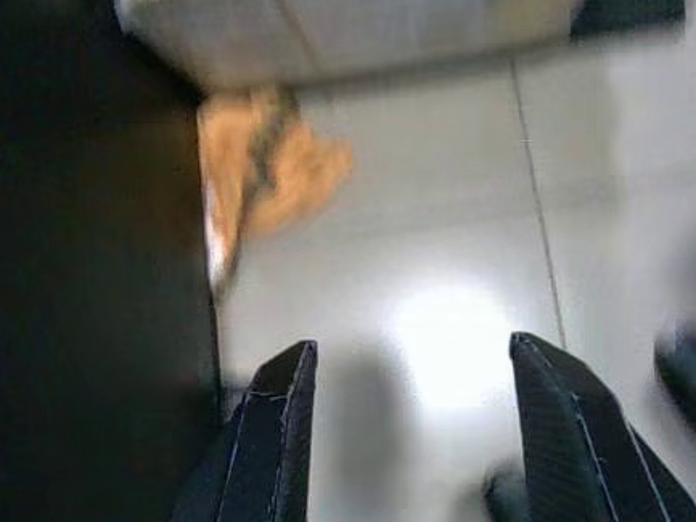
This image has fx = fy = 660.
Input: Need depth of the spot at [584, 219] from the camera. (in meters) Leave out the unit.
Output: 0.671
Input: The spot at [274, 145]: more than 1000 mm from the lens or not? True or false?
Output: false
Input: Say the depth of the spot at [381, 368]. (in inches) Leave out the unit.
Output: 26.3
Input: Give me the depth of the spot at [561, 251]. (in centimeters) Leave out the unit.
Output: 66.9
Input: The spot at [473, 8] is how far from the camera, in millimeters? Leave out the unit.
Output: 552
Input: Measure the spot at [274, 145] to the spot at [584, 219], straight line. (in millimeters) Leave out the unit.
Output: 327
